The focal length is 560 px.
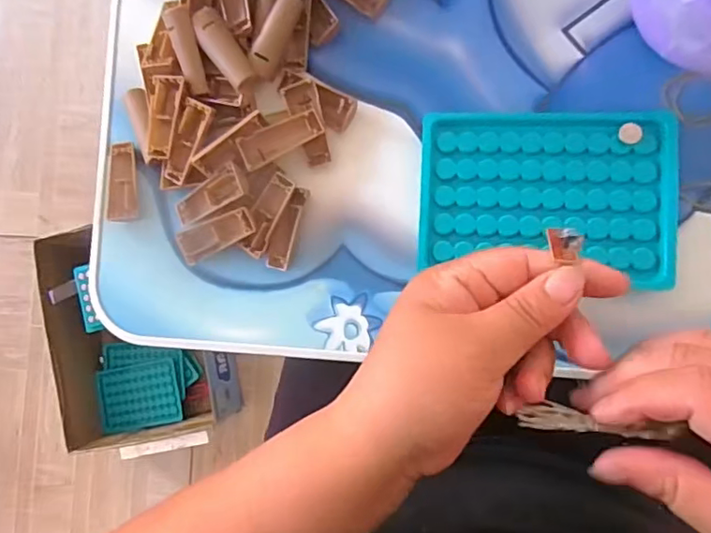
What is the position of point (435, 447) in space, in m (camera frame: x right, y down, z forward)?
(0.033, 0.075, 0.236)

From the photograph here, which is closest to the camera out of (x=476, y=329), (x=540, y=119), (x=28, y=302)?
(x=476, y=329)

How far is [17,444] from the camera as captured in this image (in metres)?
0.897

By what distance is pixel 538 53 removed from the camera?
329mm

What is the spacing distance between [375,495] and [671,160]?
0.231 metres

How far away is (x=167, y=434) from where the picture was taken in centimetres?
74.9

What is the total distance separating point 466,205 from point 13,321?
886 mm

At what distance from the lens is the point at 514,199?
317mm

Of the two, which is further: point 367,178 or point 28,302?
point 28,302

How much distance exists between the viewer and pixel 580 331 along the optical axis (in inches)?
9.62

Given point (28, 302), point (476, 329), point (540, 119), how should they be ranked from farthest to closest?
1. point (28, 302)
2. point (540, 119)
3. point (476, 329)

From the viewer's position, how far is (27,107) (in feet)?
3.044

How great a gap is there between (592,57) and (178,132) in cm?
24.3

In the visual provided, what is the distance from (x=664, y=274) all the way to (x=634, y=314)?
1.27 inches

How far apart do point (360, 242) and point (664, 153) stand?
0.556 ft

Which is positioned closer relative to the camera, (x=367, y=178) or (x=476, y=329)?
(x=476, y=329)

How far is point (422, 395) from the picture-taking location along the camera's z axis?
0.745 feet

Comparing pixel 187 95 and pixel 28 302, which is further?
pixel 28 302

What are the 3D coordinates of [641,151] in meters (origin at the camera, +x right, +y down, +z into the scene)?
(0.153, -0.062, 0.312)

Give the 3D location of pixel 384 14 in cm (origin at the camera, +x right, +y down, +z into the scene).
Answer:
(1.7, -15.1, 33.7)

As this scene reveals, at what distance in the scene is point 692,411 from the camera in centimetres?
20.2

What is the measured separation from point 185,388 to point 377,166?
62.3 cm

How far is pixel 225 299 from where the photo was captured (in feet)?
1.116
